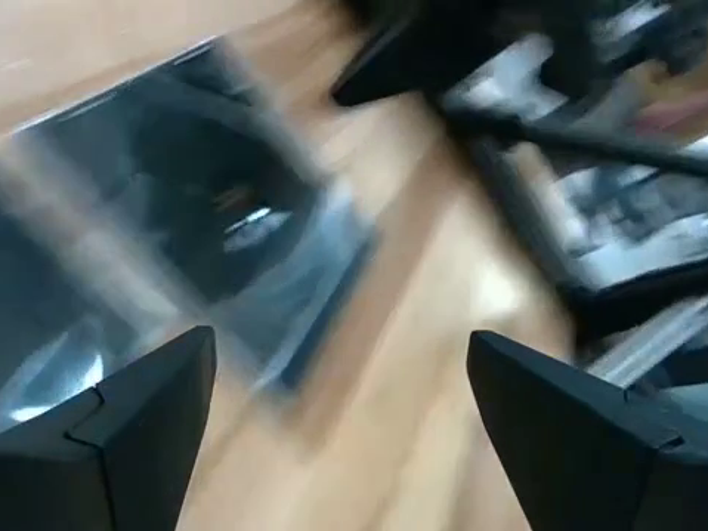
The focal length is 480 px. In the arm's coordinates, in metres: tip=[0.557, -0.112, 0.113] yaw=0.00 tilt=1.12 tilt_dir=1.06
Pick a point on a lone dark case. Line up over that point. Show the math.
Lone dark case: pixel (231, 207)
Spot straight below the gripper: (146, 427)
Gap right in the picture ≈ 0.021 m
Gap up in the picture ≈ 0.106 m
Picture right, in the arm's axes = (cos(yaw), sin(yaw)) = (cos(0.00), sin(0.00)) = (1.000, 0.000)
Picture up, in the arm's axes = (-sin(yaw), cos(yaw)) = (0.000, 1.000)
Move = gap right × picture right + gap up × picture up = 0.021 × (1.000, 0.000) + 0.106 × (0.000, 1.000) = (0.021, 0.106) m
Target = tip + move = (0.557, -0.112) + (0.021, 0.106) = (0.578, -0.006) m
Distance to move = √(0.021² + 0.106²) = 0.108 m
Lined up before moving (within 0.02 m)? 0.108 ≥ 0.02, so no
